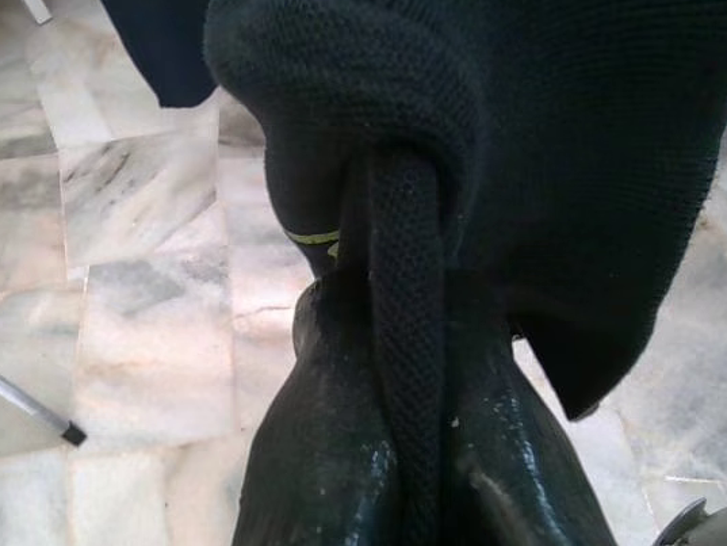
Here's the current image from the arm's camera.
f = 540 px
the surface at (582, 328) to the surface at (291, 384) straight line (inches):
3.0
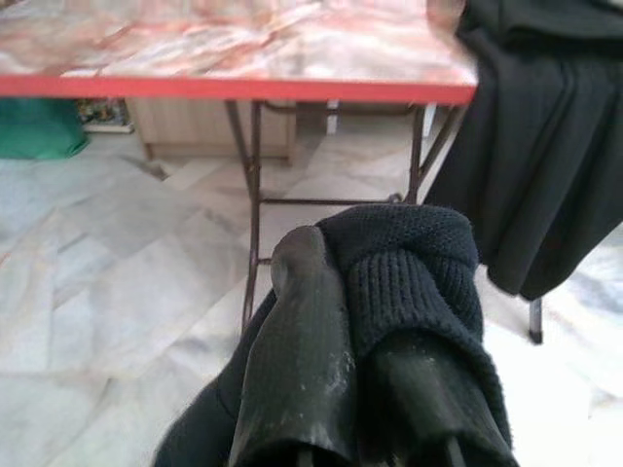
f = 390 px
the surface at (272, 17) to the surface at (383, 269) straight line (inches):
14.6
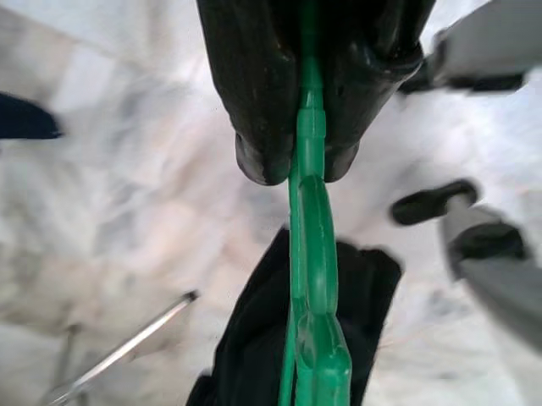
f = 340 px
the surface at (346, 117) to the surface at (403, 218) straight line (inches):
29.1
